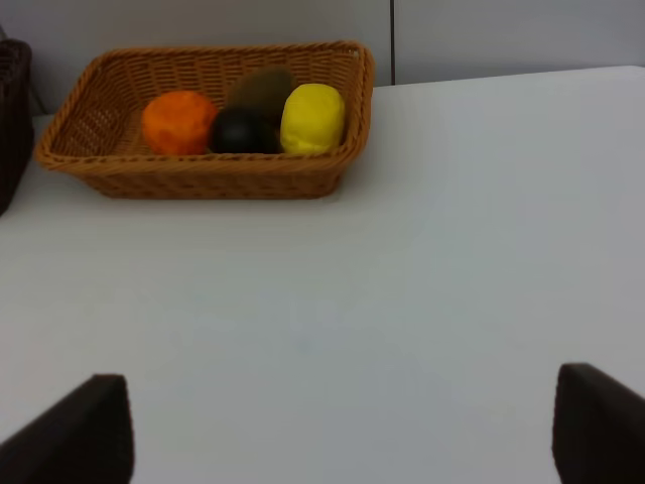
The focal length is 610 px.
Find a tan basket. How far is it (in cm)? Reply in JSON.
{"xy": [93, 141], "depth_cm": 60.5}
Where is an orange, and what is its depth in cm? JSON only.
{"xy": [177, 118], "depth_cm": 54.9}
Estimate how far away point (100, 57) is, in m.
0.64
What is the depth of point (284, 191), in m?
0.55
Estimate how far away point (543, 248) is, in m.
0.49
